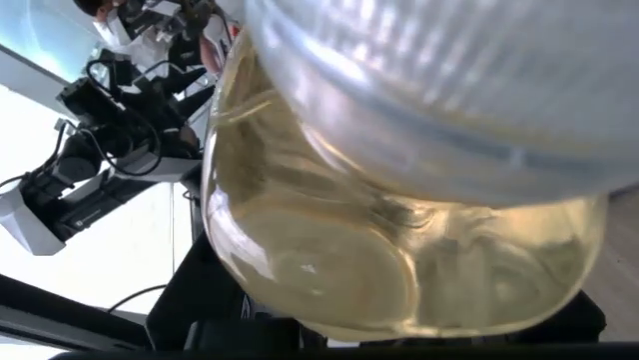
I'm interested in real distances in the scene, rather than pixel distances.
> distance from pixel 630,202 to pixel 619,262? Answer in a sentence.
The distance is about 6.7 centimetres.
> In this image, is pixel 619,262 over 10 centimetres away from the camera? Answer yes or no.
yes
> Give me the range from the camera to pixel 611,281. Tell me briefly.
About 32.6 centimetres from the camera.
> camera to pixel 630,202 distance pls
Tell me briefly.
Around 34.5 centimetres.
